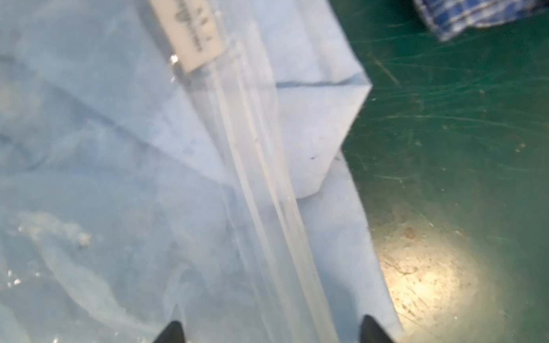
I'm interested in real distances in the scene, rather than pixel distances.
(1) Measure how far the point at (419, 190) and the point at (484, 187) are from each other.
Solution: 2.5 centimetres
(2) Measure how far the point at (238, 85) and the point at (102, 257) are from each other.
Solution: 8.9 centimetres
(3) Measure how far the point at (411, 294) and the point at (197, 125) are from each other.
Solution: 10.8 centimetres
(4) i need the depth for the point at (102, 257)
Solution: 11.4 centimetres
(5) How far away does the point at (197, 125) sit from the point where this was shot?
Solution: 9.5 centimetres
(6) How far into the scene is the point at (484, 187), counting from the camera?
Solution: 10.8 centimetres
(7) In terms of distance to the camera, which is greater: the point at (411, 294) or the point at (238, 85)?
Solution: the point at (411, 294)
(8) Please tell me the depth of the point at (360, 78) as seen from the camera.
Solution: 9.0 centimetres
